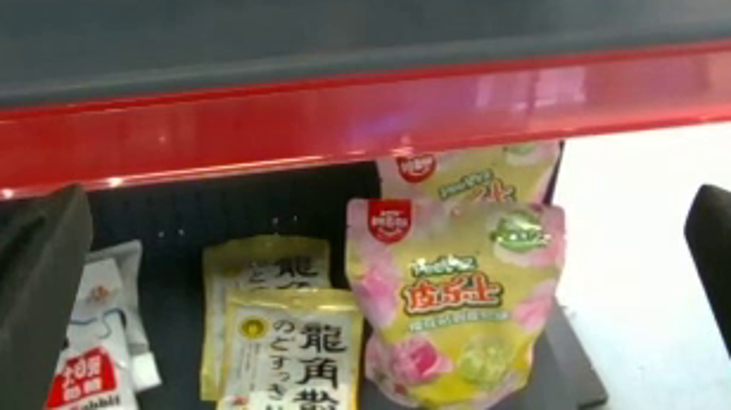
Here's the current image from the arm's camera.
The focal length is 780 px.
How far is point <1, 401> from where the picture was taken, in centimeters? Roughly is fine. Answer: 9 centimeters.
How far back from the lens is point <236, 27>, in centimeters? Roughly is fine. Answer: 38 centimeters.
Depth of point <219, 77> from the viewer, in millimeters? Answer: 353 millimeters.
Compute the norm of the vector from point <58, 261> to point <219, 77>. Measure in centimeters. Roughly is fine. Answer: 25 centimeters.
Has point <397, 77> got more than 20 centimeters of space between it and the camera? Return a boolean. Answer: True
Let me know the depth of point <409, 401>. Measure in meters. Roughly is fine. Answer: 0.71 meters.
